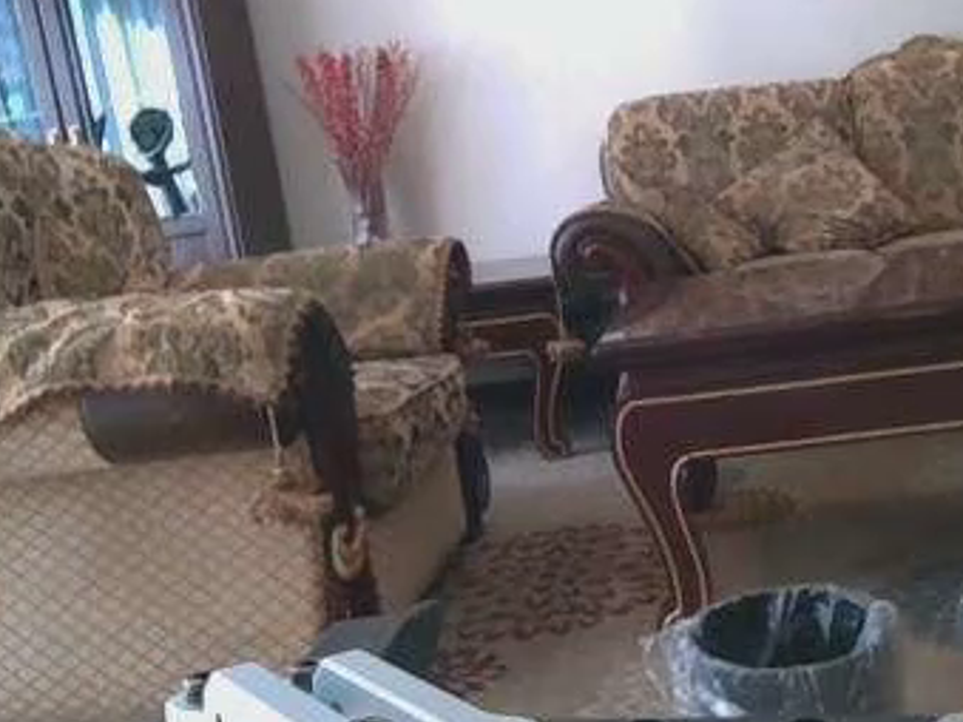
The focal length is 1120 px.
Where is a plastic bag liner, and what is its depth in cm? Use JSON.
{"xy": [808, 675], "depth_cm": 109.6}
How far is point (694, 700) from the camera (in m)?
1.167
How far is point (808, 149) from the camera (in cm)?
331.0
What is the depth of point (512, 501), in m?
2.742
